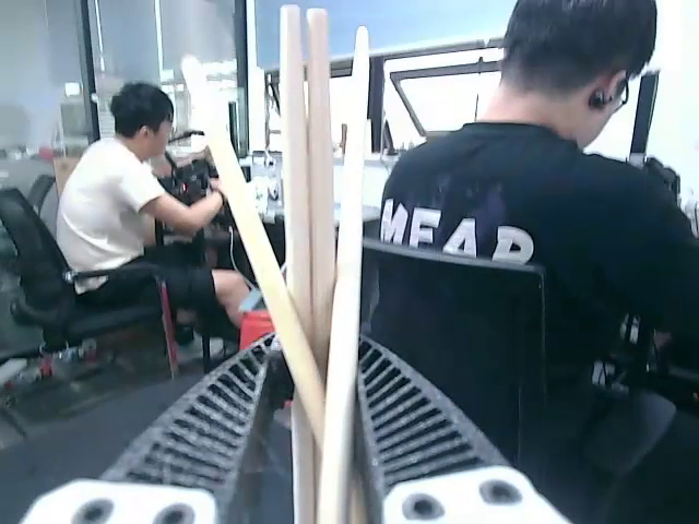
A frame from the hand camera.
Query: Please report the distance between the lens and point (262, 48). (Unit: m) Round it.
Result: Approximately 2.9 metres.
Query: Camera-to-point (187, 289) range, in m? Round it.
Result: Approximately 2.0 metres.
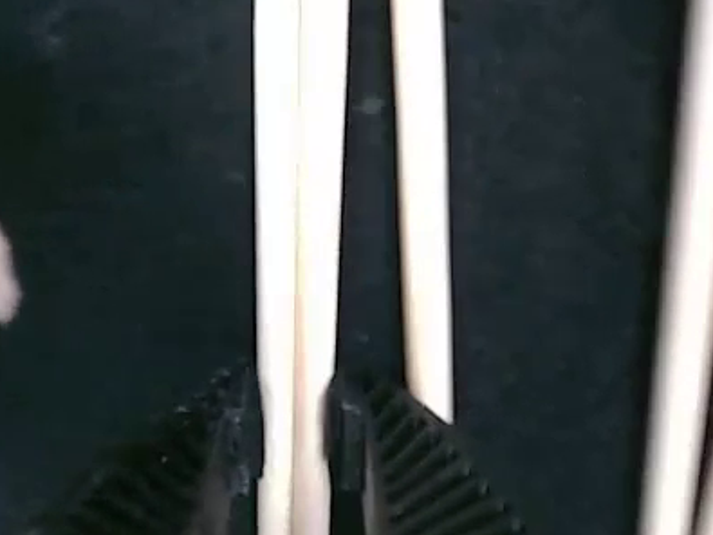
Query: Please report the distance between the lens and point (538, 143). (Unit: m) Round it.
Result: Approximately 0.1 metres.
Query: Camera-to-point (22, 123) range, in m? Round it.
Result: Approximately 0.1 metres.
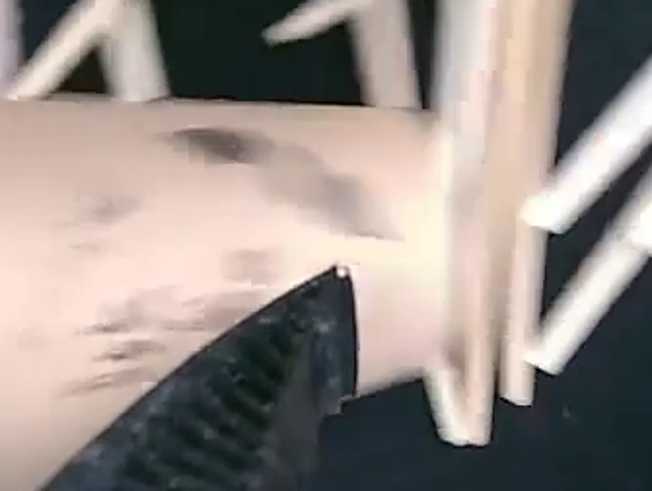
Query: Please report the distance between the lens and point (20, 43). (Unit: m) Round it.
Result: Approximately 0.2 metres.
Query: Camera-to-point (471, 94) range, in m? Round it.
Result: Approximately 0.2 metres.
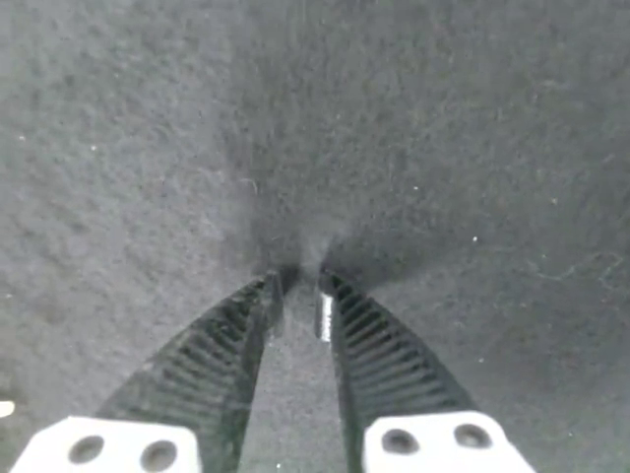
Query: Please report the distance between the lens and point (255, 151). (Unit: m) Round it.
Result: Approximately 0.1 metres.
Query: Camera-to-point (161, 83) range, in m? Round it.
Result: Approximately 0.1 metres.
